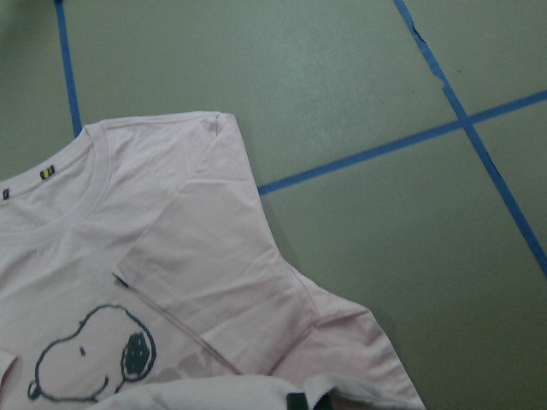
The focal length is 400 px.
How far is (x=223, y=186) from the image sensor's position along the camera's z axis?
403 mm

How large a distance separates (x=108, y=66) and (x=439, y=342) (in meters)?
0.464

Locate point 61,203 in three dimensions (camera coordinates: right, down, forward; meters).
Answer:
(-0.225, 0.000, 0.418)

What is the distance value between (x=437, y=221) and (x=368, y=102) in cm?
14.4

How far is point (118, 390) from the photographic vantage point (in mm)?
349

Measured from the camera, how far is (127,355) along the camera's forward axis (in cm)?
35.8

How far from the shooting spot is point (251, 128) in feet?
1.399

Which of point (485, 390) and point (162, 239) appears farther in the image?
point (162, 239)

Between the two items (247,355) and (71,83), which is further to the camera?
(71,83)

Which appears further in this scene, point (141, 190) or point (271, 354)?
point (141, 190)

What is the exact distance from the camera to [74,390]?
35.1 centimetres

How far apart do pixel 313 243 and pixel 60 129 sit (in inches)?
12.40

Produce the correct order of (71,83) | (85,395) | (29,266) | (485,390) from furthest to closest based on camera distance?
(71,83) > (29,266) > (85,395) > (485,390)

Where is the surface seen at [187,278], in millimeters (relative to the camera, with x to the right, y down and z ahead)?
(-83, 72, 378)

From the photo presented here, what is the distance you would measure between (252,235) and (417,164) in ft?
0.586

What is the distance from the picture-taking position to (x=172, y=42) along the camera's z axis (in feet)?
1.563

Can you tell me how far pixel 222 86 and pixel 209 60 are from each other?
0.041 metres

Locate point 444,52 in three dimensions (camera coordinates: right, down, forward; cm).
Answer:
(18.6, -16.6, 43.4)

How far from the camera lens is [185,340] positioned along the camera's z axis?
360mm

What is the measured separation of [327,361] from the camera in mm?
343

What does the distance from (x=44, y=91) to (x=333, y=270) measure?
39.7 centimetres

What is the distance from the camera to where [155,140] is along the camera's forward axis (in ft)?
1.421

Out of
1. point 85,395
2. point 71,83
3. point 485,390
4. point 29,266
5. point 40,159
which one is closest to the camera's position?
point 485,390
